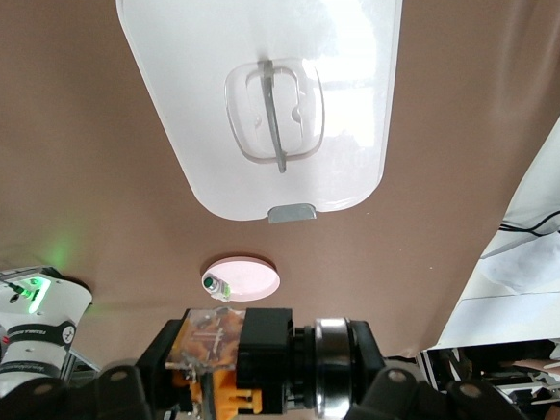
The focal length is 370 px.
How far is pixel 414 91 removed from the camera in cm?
54.0

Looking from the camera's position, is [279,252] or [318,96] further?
[279,252]

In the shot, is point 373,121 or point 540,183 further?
point 540,183

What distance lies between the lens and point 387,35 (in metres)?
0.322

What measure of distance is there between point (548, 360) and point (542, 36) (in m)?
2.265

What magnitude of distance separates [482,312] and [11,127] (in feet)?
4.184

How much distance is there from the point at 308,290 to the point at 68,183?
604mm

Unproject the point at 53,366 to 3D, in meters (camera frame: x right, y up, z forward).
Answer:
(-0.467, -0.323, 0.779)

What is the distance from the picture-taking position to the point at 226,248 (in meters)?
0.816

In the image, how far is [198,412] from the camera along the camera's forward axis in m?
0.128

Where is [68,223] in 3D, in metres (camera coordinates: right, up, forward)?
(-0.410, -0.027, 0.733)

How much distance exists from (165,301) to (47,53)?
66.6cm

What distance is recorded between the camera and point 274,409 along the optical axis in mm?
125

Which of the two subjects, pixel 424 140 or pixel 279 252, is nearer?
pixel 424 140

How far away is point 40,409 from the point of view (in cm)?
9.7

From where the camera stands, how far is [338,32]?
1.049 feet

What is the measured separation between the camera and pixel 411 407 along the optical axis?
9.9cm

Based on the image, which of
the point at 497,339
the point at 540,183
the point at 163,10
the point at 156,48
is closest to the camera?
the point at 163,10

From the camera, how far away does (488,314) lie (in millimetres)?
1166

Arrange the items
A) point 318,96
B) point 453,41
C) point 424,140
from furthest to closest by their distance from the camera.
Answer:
point 424,140, point 453,41, point 318,96

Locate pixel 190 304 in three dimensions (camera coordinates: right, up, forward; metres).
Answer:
(-0.238, -0.254, 1.007)

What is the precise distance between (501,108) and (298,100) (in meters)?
0.382

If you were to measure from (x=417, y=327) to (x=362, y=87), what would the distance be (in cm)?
104.3
